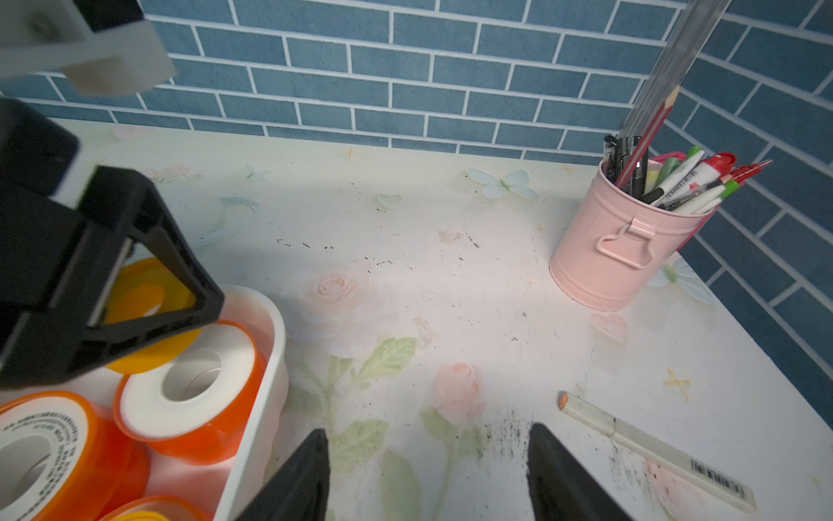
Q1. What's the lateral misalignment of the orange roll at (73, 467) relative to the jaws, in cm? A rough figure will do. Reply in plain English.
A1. Measured left/right from the fingertips, the orange roll at (73, 467) sits 17 cm left.

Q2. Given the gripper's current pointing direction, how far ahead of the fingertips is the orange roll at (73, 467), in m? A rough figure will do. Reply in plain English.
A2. To be level with the orange roll at (73, 467), the gripper must still advance 0.02 m.

